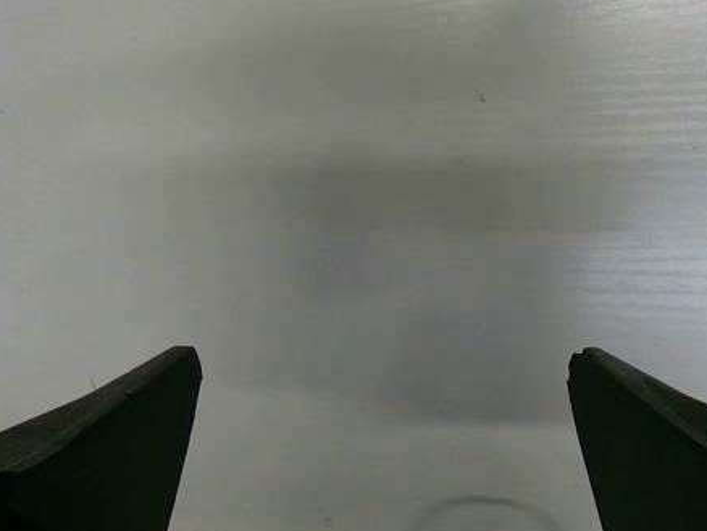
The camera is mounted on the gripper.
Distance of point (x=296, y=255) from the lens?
227 mm

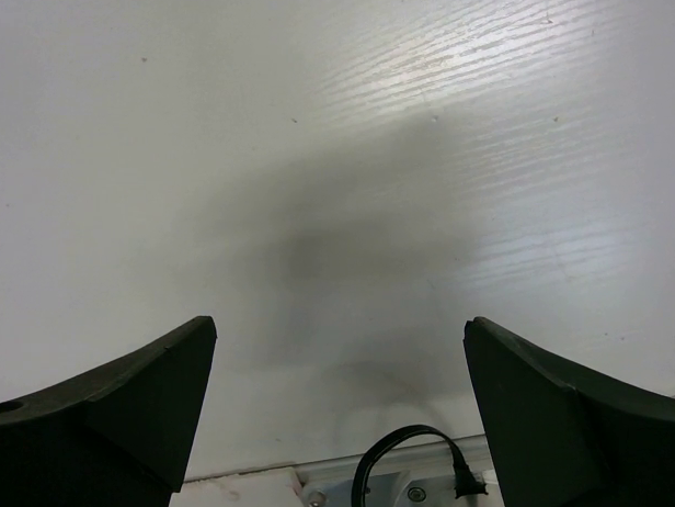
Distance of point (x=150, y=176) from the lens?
222 mm

